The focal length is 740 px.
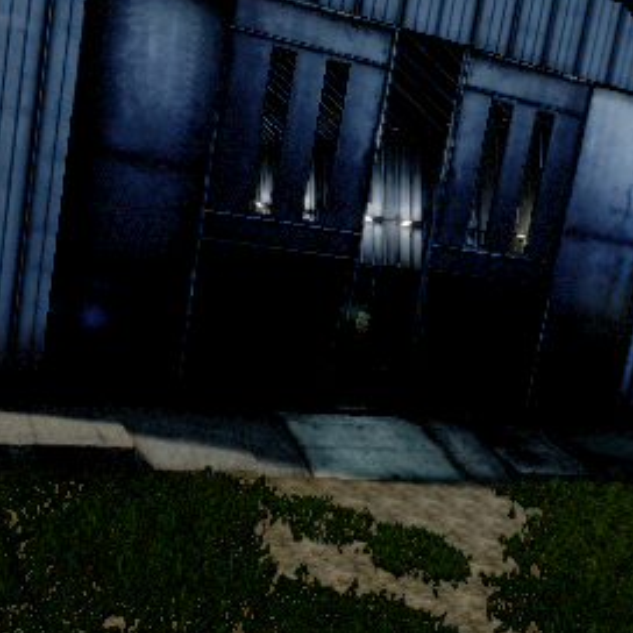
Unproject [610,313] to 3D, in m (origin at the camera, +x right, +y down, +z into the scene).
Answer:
(9.46, -0.15, 25.49)

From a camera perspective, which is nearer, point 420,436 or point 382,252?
point 420,436

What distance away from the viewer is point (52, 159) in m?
16.7

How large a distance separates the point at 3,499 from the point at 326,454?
328 inches

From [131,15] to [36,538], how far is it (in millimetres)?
12335

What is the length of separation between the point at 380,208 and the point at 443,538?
3309 centimetres

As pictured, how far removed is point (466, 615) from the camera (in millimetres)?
12439

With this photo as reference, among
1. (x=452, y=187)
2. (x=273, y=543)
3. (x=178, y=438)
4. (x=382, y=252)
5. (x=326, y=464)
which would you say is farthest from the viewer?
(x=382, y=252)

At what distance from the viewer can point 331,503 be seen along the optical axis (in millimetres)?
15400

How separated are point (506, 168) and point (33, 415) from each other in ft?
48.6

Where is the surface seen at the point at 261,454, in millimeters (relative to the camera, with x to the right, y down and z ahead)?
(-1387, 3277, 17733)

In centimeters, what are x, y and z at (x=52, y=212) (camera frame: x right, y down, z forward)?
(-627, -246, 1696)

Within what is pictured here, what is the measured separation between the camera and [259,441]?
18.2 meters

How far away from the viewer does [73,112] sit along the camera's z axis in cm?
1659

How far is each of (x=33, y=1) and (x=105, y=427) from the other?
962 centimetres

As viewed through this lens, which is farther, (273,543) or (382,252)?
(382,252)

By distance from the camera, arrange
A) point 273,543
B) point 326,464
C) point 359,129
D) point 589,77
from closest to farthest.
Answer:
point 273,543 < point 326,464 < point 359,129 < point 589,77

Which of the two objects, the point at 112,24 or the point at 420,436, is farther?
the point at 420,436

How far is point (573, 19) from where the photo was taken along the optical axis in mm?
22603

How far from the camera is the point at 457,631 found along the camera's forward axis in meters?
11.6

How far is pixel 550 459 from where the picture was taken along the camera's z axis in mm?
21779

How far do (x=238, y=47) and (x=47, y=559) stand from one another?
41.6ft

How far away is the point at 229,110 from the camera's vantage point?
18280 mm
